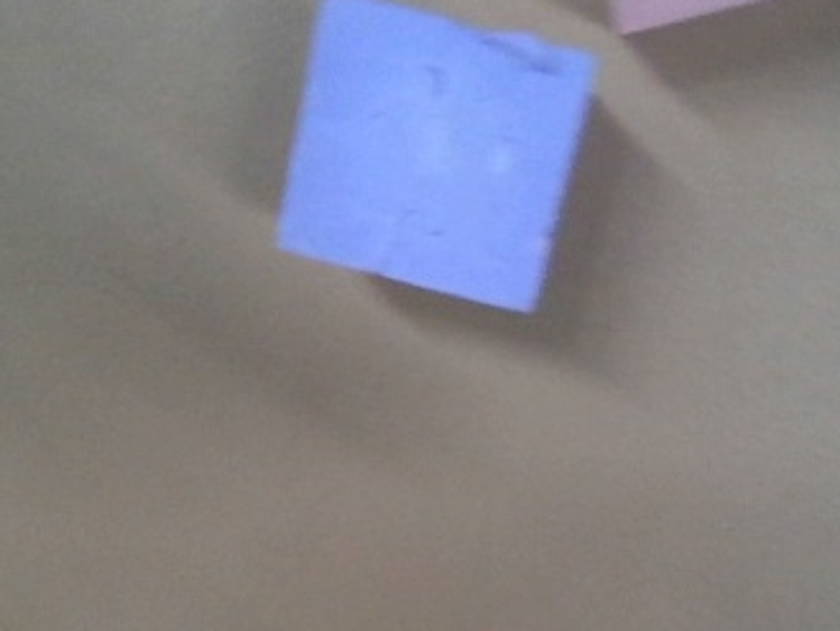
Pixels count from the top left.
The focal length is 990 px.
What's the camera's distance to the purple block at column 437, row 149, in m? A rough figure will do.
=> 0.22 metres
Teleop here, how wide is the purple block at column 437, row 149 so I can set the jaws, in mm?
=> 63 millimetres
